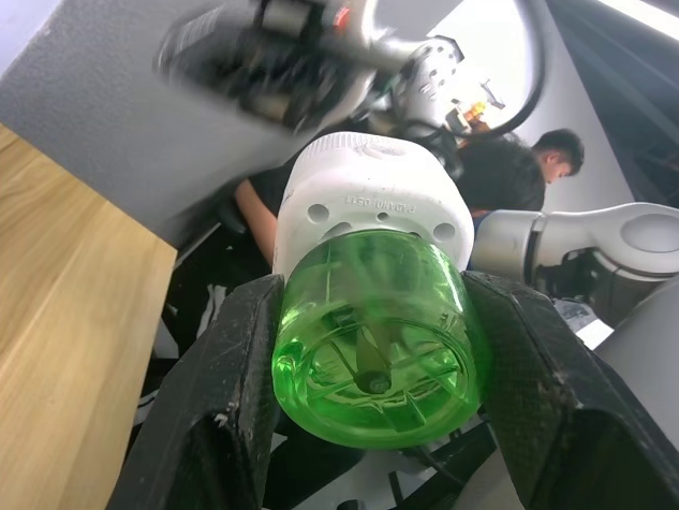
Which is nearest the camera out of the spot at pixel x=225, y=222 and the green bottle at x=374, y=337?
green bottle at x=374, y=337
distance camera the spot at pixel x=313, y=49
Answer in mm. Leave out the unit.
179
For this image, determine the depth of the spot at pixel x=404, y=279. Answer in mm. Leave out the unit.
83
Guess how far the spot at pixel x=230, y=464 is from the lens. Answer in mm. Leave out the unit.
61
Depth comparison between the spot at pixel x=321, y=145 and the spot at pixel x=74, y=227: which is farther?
spot at pixel x=74, y=227
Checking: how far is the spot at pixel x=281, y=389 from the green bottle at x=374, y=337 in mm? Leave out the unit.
22
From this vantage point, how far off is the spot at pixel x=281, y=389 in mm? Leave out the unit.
86
